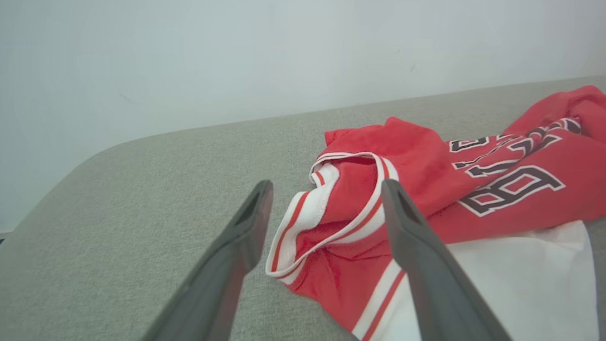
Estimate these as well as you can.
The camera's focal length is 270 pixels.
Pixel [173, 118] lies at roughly 23.9 inches from the camera.
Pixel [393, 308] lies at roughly 6.4 inches from the camera.
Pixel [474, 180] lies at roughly 7.1 inches from the camera.
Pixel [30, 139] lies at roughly 24.3 inches from the camera.
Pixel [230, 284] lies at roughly 2.8 inches from the camera.
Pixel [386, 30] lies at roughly 20.6 inches from the camera.
